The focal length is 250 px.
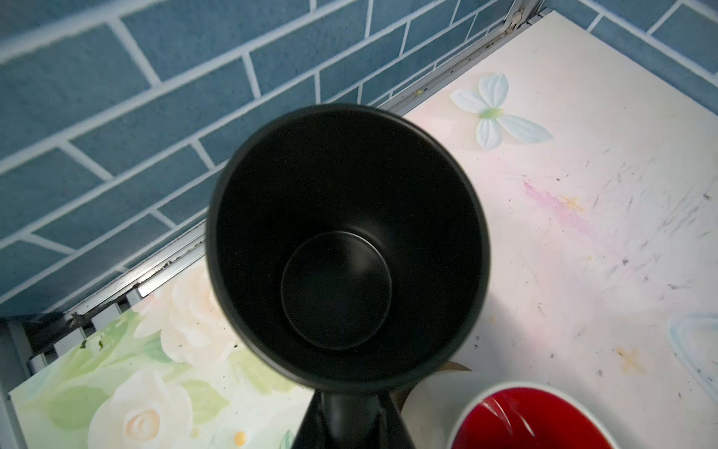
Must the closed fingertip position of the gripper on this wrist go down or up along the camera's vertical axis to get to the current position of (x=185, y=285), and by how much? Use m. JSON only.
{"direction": "up", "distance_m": 0.020}

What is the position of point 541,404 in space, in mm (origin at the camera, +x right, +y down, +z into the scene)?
(94, 72, 122)

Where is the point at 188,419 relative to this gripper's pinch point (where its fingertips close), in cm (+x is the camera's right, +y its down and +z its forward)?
(-11.4, 6.5, 8.5)

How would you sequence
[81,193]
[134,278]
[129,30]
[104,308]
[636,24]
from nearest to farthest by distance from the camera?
[129,30], [81,193], [104,308], [134,278], [636,24]

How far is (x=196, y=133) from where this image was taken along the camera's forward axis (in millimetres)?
204

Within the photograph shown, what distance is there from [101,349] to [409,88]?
434 mm

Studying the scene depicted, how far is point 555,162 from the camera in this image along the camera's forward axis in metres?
0.273

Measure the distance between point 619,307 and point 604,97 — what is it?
0.819 ft

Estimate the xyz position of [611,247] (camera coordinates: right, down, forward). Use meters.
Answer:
(0.251, 0.002, 0.241)

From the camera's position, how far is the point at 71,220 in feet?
0.608

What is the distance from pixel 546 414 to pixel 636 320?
6.93 inches

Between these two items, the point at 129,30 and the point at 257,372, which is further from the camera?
the point at 257,372

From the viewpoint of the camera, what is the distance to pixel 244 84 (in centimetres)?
20.2

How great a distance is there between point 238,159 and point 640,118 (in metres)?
0.458

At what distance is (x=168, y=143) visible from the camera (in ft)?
0.637

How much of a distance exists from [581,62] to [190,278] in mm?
515

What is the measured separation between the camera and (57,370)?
7.34 inches

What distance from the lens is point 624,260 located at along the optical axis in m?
0.237

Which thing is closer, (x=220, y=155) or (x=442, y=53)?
(x=220, y=155)

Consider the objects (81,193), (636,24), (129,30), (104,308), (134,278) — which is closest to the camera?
(129,30)

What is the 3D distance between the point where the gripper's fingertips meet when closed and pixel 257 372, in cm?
12.5

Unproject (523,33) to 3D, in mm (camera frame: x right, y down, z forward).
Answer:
(237, -269, 344)

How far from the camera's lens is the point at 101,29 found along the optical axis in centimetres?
12.9

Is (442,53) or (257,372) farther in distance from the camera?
(442,53)

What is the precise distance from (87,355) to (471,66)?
1.583 ft

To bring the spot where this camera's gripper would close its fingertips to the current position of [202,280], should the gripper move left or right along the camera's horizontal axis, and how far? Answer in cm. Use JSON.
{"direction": "left", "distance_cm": 12.4}

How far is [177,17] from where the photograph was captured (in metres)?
0.146
